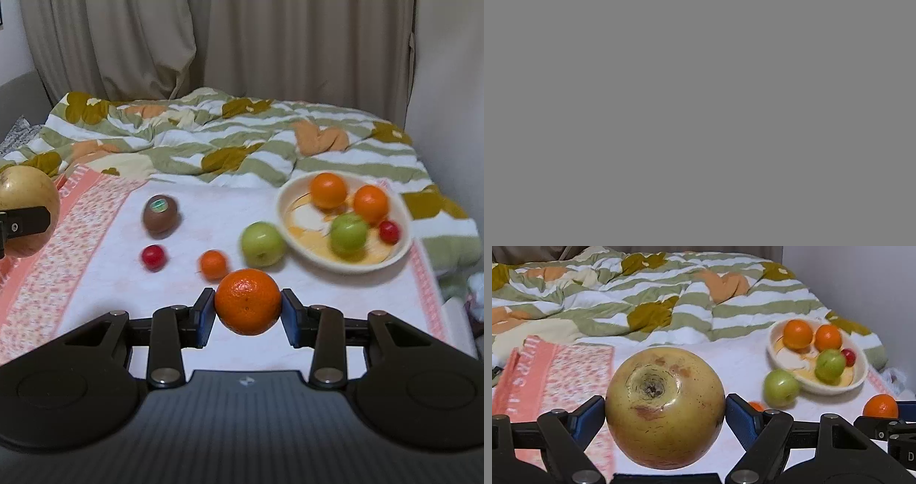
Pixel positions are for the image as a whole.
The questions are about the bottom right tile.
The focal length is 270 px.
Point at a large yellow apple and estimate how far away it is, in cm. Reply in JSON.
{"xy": [664, 408], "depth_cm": 12.2}
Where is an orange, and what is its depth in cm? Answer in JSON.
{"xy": [880, 406], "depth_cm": 16.8}
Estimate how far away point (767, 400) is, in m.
0.361
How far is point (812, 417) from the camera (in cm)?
34.3
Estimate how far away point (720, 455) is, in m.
0.306
